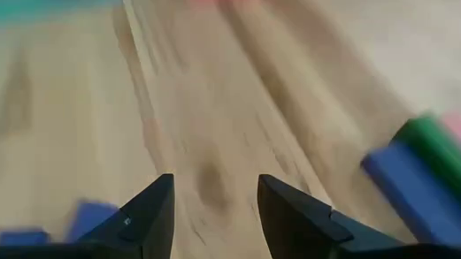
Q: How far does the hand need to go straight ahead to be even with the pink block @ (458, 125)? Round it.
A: 3 in
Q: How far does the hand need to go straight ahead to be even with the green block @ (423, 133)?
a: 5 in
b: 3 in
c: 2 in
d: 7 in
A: c
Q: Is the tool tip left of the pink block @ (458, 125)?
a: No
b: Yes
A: b
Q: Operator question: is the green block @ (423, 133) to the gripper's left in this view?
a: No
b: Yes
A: a
